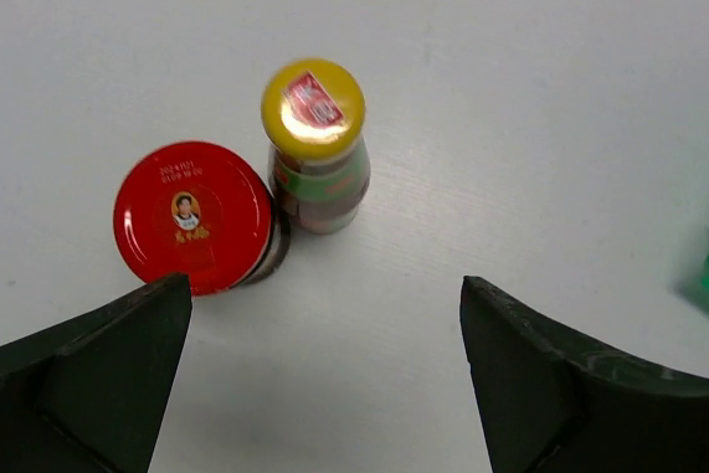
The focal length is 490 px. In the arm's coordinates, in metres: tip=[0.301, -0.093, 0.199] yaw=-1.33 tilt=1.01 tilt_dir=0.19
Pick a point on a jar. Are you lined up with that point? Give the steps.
Jar: pixel (196, 215)
Spot straight below the gripper: (313, 288)
Gap right in the image: about -0.051 m
Gap up in the image: about 0.029 m
Image right, in the arm's axes = (cos(yaw), sin(yaw)) = (cos(-1.33), sin(-1.33)) = (0.238, -0.971)
Image up, in the arm's axes = (-sin(yaw), cos(yaw)) = (0.971, 0.238)
Move = gap right * image right + gap up * image up = -0.051 * (0.238, -0.971) + 0.029 * (0.971, 0.238) = (0.016, 0.056) m
New position = tip + move = (0.301, -0.093) + (0.016, 0.056) = (0.317, -0.037) m
Length of the move = sqrt(0.016^2 + 0.056^2) = 0.058 m
Lined up (within 0.02 m)? 0.058 >= 0.02, so no
